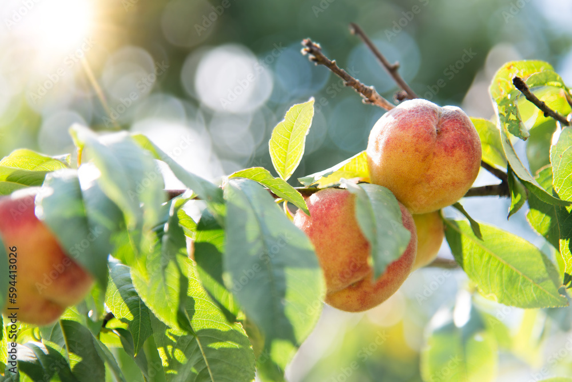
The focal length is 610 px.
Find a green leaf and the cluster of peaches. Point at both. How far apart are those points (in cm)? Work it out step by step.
Green leaf: at (165, 273), depth ≈ 28.4 cm
Cluster of peaches: at (419, 188), depth ≈ 33.8 cm
Difference in the image plane ≈ 13.6 cm
Depth difference = 33.8 - 28.4 = 5.4 cm
Straight-line distance = sqrt(difference in the image plane^2 + depth difference^2) = sqrt(13.6^2 + 5.4^2) = 14.6 cm
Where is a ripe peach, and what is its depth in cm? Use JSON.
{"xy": [351, 252], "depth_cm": 31.3}
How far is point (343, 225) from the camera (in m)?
0.314
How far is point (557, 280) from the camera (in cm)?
35.2
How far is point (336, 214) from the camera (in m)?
0.317
